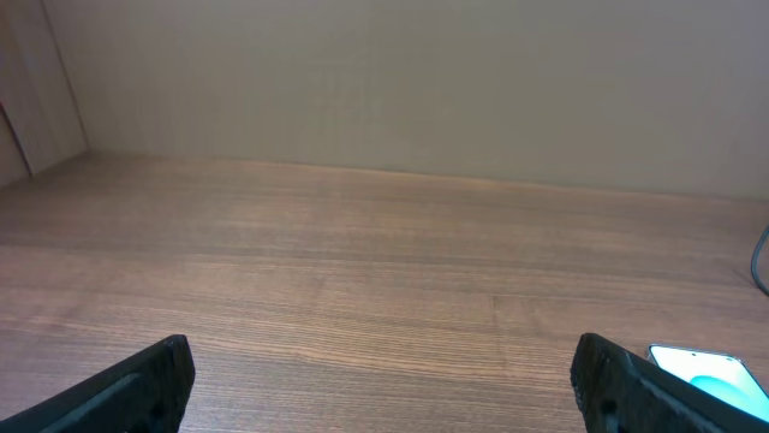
gripper approach distance the phone (centimetres):
15
vertical gripper jog to the phone in wrist frame (centimetres):
down 17
TCP lateral offset to the phone (centimetres):
right 26
